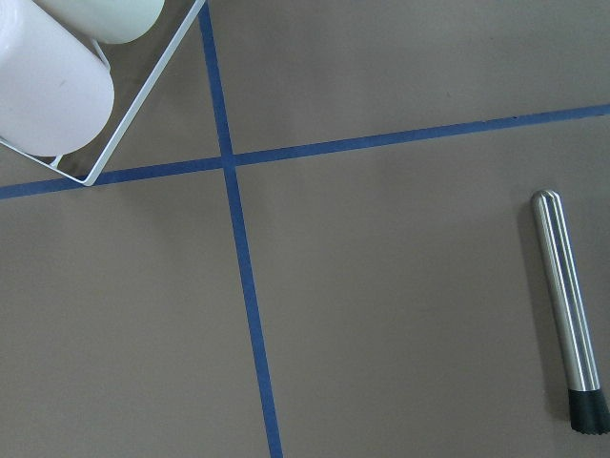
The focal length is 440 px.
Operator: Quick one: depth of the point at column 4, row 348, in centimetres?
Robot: 33.9 centimetres
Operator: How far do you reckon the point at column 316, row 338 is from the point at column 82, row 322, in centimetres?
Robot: 18.7 centimetres
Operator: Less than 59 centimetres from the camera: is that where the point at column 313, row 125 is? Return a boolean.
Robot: True
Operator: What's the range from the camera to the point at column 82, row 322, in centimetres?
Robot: 34.8 centimetres
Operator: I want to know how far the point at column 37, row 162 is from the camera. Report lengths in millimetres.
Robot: 353 millimetres
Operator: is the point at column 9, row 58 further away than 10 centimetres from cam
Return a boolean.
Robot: True
